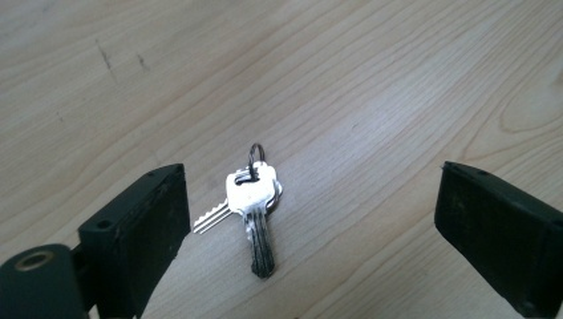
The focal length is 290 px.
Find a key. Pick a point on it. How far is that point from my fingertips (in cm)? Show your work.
Where the fingertips would meet: at (306, 178), depth ≈ 11.4 cm
Key: at (251, 196), depth ≈ 15.3 cm
Forward = object depth - fingertip depth = 15.3 - 11.4 = 3.9 cm
Right of the fingertips ≈ -2.6 cm
Down from the fingertips ≈ 1.2 cm
Straight-line distance = √(forward² + right² + down²) = √(3.9² + (-2.6)² + 1.2²) = 4.8 cm
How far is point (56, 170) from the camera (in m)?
0.174
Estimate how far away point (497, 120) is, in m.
0.154
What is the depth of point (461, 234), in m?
0.085
